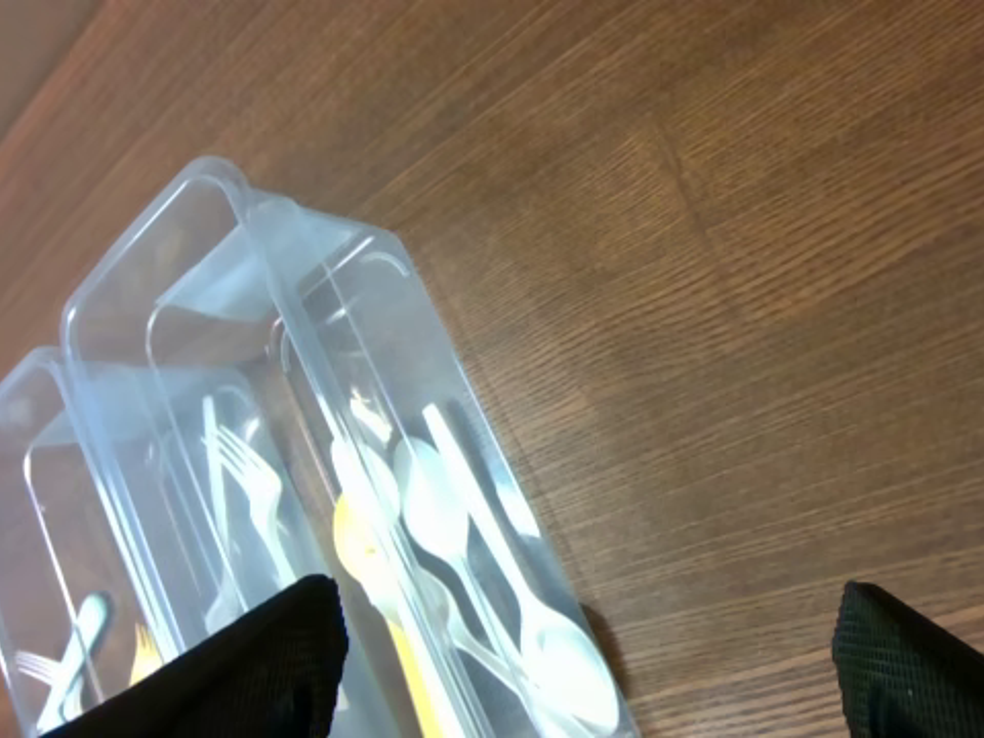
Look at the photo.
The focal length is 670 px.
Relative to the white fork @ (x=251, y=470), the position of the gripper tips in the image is lower.
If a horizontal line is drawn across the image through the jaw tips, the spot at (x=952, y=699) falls below it.
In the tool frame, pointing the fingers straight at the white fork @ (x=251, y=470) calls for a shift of 0.195 meters left and 0.140 meters down.
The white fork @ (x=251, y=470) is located 0.345 meters from the end effector's fingertips.
